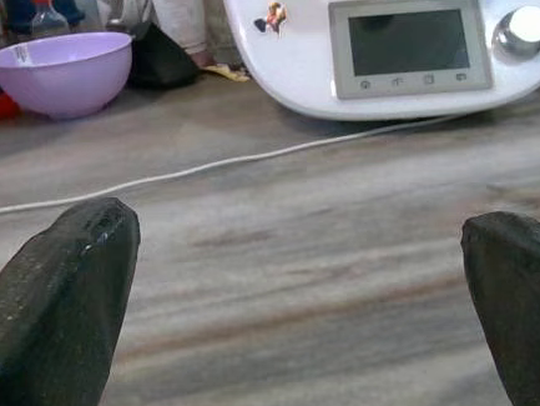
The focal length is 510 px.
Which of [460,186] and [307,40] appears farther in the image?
[307,40]

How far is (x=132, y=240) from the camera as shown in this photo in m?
0.097

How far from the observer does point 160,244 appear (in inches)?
11.62

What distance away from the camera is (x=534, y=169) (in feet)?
1.118

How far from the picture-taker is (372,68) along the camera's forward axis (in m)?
0.398

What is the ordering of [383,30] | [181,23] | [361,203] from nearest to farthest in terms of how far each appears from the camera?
[361,203]
[383,30]
[181,23]

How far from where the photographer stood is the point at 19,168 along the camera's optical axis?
410 millimetres

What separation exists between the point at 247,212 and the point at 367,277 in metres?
0.095

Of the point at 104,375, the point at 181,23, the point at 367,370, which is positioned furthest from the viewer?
the point at 181,23

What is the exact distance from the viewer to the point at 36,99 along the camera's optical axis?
47.2cm

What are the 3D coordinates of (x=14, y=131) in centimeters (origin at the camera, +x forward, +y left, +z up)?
(48.4, 24.5, 6.8)

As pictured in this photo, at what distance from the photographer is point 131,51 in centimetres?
51.4

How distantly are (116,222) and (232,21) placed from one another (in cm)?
36.1

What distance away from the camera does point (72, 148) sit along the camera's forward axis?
1.437 ft

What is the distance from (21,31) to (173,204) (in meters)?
0.366

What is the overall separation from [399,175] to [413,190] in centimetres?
2.3

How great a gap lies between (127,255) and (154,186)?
0.272 m

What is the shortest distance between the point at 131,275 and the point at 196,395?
11.8 cm

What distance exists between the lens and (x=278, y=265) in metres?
0.269

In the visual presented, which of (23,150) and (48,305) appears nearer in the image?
(48,305)

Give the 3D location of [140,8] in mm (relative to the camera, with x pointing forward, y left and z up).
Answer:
(583, 150, 226)

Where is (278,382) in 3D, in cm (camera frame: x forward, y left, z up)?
(20.3, -0.3, -7.1)
